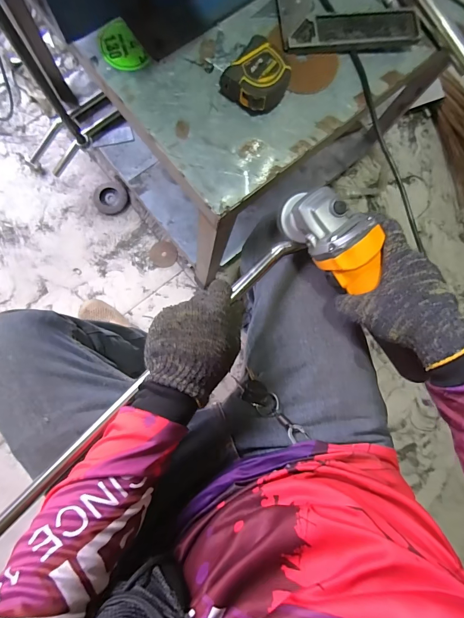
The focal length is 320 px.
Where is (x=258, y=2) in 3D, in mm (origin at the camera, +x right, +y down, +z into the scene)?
(35, -414, 435)

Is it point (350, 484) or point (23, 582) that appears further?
point (350, 484)

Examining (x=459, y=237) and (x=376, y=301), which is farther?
(x=459, y=237)

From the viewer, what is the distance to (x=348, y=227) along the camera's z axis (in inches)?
13.45

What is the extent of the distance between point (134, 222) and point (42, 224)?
24.7 cm

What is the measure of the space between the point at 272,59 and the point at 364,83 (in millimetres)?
144

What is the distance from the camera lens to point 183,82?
0.41m

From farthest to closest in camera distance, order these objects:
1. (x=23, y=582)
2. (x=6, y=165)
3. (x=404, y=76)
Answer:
(x=6, y=165)
(x=404, y=76)
(x=23, y=582)

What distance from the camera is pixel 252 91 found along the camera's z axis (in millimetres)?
394

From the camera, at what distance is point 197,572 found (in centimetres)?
28.4

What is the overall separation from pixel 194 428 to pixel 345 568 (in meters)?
0.22

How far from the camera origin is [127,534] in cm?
29.1

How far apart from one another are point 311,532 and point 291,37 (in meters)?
0.56

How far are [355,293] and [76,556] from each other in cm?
35.7

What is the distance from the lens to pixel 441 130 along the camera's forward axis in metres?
1.04

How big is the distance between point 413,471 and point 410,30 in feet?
3.45

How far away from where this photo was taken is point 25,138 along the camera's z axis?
35.35 inches

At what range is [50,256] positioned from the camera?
2.914 ft

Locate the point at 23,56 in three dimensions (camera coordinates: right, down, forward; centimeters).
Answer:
(-24.9, -30.2, 38.5)

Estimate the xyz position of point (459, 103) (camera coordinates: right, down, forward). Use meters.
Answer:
(0.694, -0.629, 0.986)

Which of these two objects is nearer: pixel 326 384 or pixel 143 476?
pixel 143 476

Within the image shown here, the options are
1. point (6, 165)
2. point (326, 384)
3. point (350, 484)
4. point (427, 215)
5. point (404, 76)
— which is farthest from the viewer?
point (427, 215)

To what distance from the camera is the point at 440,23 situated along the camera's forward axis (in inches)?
17.55
